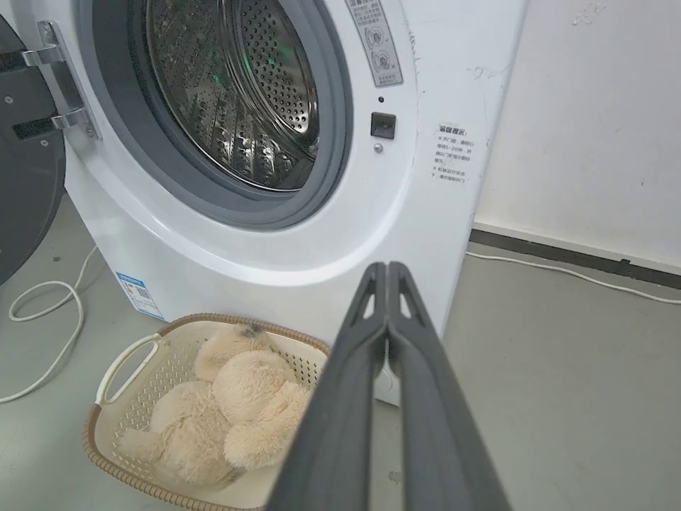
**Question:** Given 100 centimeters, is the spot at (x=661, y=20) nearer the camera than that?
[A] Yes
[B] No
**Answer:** [A]

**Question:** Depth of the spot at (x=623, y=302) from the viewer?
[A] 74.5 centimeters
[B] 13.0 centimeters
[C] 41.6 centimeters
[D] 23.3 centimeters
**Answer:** [A]

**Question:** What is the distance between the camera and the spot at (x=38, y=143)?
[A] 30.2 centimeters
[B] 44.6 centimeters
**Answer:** [B]

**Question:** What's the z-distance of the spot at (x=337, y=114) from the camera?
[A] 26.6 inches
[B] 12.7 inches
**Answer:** [B]

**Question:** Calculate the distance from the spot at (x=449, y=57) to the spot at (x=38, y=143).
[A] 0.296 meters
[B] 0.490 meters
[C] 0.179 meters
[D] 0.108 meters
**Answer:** [B]

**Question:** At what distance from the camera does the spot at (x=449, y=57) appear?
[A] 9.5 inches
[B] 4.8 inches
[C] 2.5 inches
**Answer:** [A]

